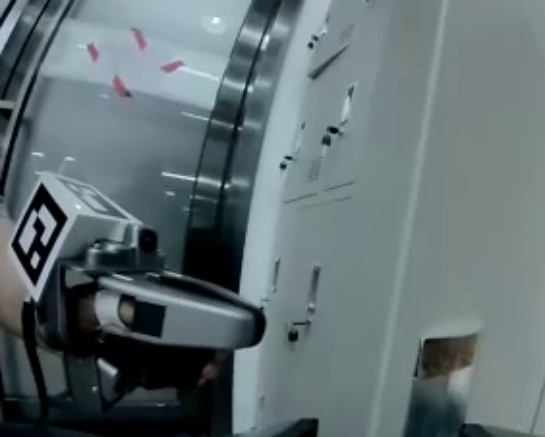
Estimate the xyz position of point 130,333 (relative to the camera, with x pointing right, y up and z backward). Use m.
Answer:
(-0.091, -0.065, -0.179)

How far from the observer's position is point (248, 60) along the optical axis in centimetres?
125.3

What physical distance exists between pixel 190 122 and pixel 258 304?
727mm

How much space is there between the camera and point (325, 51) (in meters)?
0.939

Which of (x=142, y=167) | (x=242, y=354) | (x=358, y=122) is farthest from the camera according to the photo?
(x=142, y=167)

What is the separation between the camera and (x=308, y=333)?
24.72 inches

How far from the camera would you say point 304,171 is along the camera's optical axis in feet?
2.837

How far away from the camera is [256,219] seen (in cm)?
100.6

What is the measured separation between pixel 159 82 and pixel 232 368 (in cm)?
107.1

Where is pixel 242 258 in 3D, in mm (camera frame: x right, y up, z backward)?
(-98, -125, -986)

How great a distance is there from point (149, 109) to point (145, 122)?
0.053 meters

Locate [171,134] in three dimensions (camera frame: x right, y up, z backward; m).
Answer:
(-0.385, 0.314, -1.175)

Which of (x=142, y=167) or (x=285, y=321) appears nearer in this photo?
(x=285, y=321)

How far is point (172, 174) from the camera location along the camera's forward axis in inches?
46.07

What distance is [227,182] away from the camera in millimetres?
1202

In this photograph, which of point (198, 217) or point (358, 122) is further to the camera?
point (198, 217)

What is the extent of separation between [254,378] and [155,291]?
0.911m

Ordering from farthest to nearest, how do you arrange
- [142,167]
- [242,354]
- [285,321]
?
1. [142,167]
2. [242,354]
3. [285,321]

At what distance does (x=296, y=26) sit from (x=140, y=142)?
2.281 feet

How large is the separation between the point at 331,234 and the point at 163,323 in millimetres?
483

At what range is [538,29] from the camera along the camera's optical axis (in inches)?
9.43

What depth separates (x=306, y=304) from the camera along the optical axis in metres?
0.664
